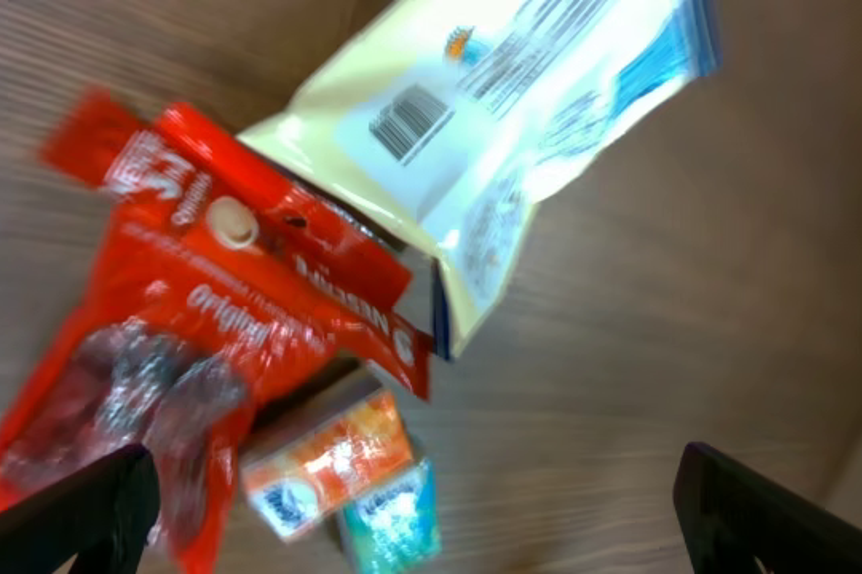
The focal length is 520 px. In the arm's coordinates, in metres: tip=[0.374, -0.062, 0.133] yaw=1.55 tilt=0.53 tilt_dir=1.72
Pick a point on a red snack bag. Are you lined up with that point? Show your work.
Red snack bag: pixel (201, 329)
Going straight down, the gripper lands at: (269, 294)
Offset right in the image ≈ -0.023 m
Offset up in the image ≈ -0.008 m
Image right, in the arm's axes = (cos(yaw), sin(yaw)) = (cos(1.55), sin(1.55)) = (0.021, 1.000)
Image up, in the arm's axes = (-sin(yaw), cos(yaw)) = (-1.000, 0.021)
Move = offset right × image right + offset up × image up = -0.023 × (0.021, 1.000) + (-0.008) × (-1.000, 0.021) = (0.008, -0.023) m
Goal = tip + move = (0.374, -0.062) + (0.008, -0.023) = (0.382, -0.085) m
Distance to move = √(0.008² + (-0.023)²) = 0.024 m
Lined up (within 0.02 m)? 0.024 ≥ 0.02, so no
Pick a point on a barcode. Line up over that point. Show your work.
Barcode: pixel (407, 118)
Going straight down, the gripper lands at: (269, 294)
Offset right in the image ≈ 0.051 m
Offset up in the image ≈ 0.055 m
Image right, in the arm's axes = (cos(yaw), sin(yaw)) = (cos(1.55), sin(1.55)) = (0.021, 1.000)
Image up, in the arm's axes = (-sin(yaw), cos(yaw)) = (-1.000, 0.021)
Move = offset right × image right + offset up × image up = 0.051 × (0.021, 1.000) + 0.055 × (-1.000, 0.021) = (-0.054, 0.052) m
Goal = tip + move = (0.374, -0.062) + (-0.054, 0.052) = (0.320, -0.010) m
Distance to move = √((-0.054)² + 0.052²) = 0.075 m
Already lined up (within 0.02 m)? 0.075 ≥ 0.02, so no
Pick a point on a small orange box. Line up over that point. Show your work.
Small orange box: pixel (329, 452)
Going straight down, the gripper lands at: (269, 294)
Offset right in the image ≈ 0.022 m
Offset up in the image ≈ -0.084 m
Image right, in the arm's axes = (cos(yaw), sin(yaw)) = (cos(1.55), sin(1.55)) = (0.021, 1.000)
Image up, in the arm's axes = (-sin(yaw), cos(yaw)) = (-1.000, 0.021)
Move = offset right × image right + offset up × image up = 0.022 × (0.021, 1.000) + (-0.084) × (-1.000, 0.021) = (0.084, 0.020) m
Goal = tip + move = (0.374, -0.062) + (0.084, 0.020) = (0.458, -0.042) m
Distance to move = √(0.084² + 0.020²) = 0.086 m
Already lined up (within 0.02 m)? 0.086 ≥ 0.02, so no
